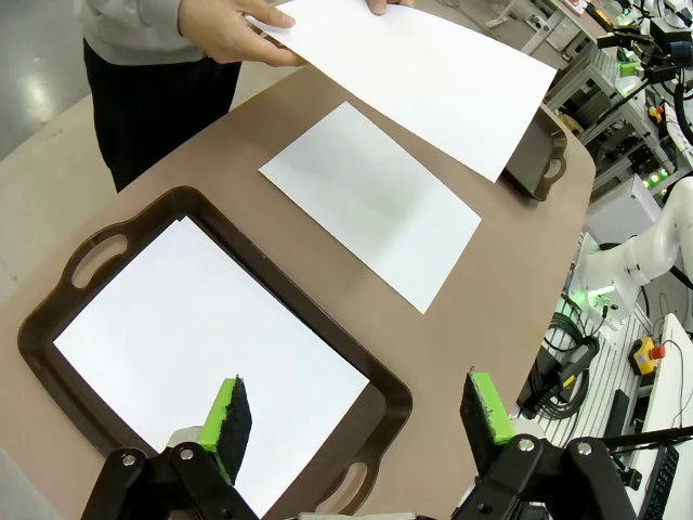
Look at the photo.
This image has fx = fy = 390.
The longest visible dimension of the paper at (344, 172) is twenty-nine centimetres.
From where the picture was taken, the paper at (344, 172) is about fifty-five centimetres away.
From where the picture was taken, the tray at (374, 419) is about forty-four centimetres away.
Relative to the camera, the white sheet at (184, 322) sits at a depth of forty centimetres.
